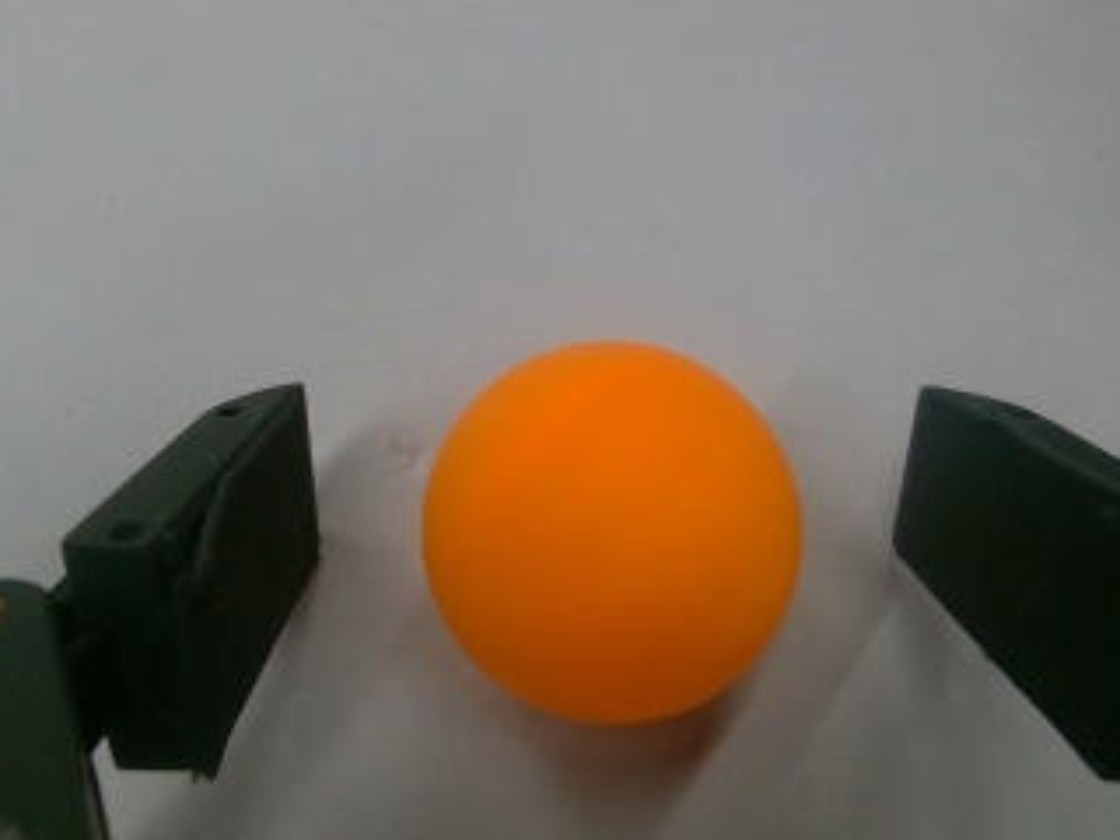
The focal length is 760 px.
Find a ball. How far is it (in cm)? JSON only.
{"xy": [614, 530], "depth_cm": 6.9}
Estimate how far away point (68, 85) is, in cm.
13.8
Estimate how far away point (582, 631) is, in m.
0.070
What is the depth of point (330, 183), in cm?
13.0
